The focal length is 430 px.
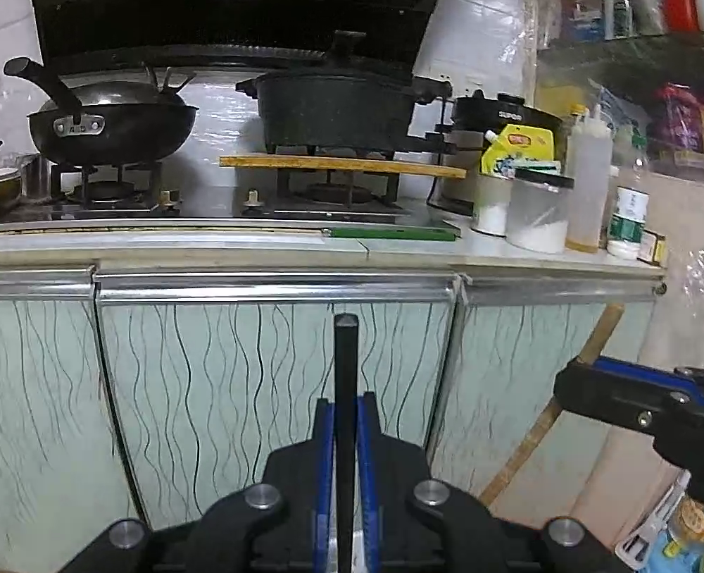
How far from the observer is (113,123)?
55.5 cm

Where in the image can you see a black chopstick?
[346,361]

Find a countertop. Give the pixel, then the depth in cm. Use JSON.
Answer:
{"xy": [214, 249], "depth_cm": 47.0}

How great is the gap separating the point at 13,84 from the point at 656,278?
4.918ft

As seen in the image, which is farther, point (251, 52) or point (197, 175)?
point (197, 175)

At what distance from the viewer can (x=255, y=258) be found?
483 millimetres

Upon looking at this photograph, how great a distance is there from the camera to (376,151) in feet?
2.34

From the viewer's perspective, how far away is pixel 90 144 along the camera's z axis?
56.4 centimetres

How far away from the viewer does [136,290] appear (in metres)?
0.46

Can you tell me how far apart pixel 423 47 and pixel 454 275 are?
2.460 ft

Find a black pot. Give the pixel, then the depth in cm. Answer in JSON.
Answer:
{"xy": [343, 103], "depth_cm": 65.8}

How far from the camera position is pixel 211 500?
1.896 feet

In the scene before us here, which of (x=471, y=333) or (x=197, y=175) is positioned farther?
(x=197, y=175)

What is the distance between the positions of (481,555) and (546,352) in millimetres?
615

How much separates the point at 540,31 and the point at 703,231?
755 millimetres

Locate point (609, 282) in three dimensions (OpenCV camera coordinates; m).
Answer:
(0.412, -0.011, 0.607)

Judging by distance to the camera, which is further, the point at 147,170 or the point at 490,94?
the point at 490,94

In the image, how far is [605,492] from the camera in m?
0.74

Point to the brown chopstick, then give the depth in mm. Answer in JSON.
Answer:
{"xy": [600, 334], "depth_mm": 142}

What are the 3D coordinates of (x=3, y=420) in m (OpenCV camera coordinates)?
(-0.509, 0.189, 0.458)

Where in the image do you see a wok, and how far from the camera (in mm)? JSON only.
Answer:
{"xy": [108, 123], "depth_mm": 550}

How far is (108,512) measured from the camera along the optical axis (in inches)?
21.50
